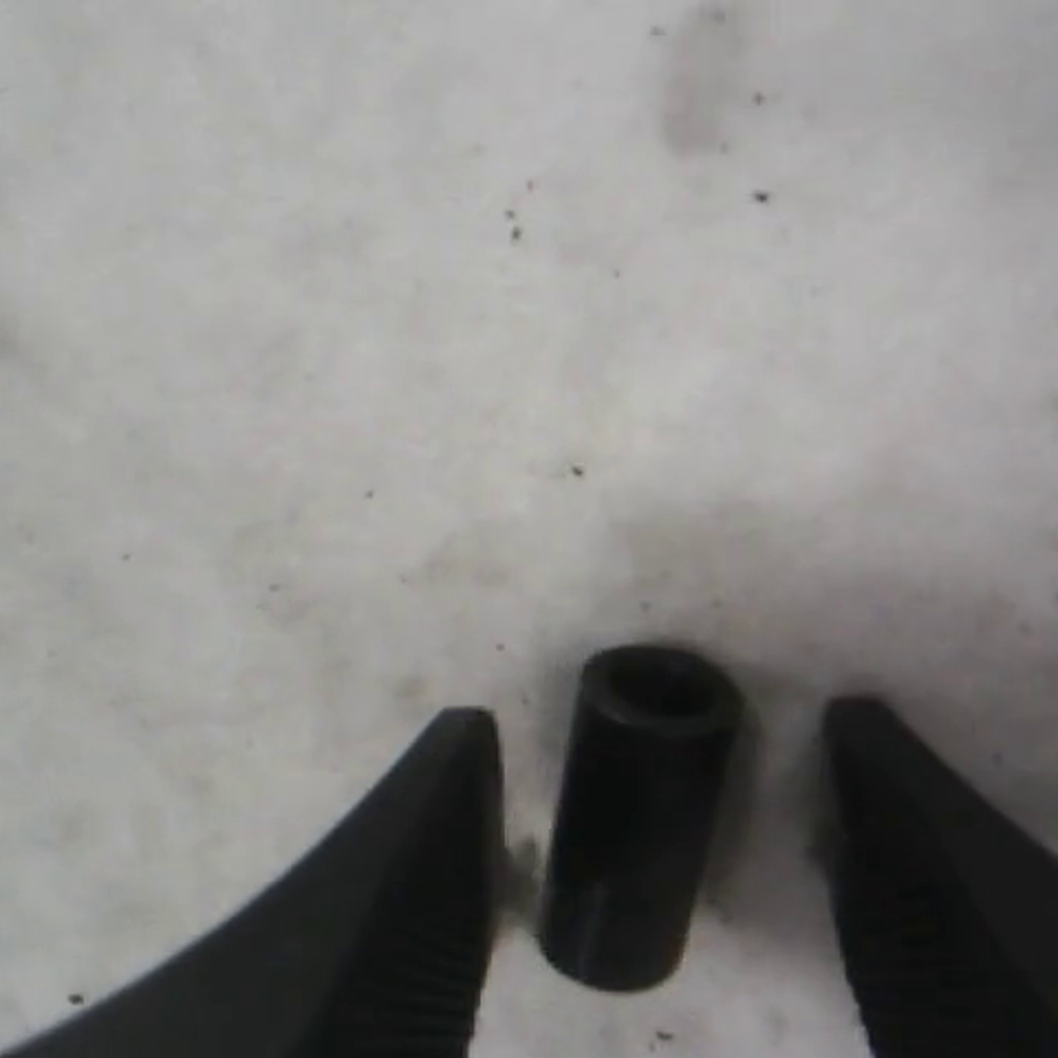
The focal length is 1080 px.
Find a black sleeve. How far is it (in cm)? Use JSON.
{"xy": [642, 816], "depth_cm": 11.7}
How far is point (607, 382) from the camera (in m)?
0.119
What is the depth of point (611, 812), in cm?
11.7
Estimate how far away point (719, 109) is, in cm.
10.8
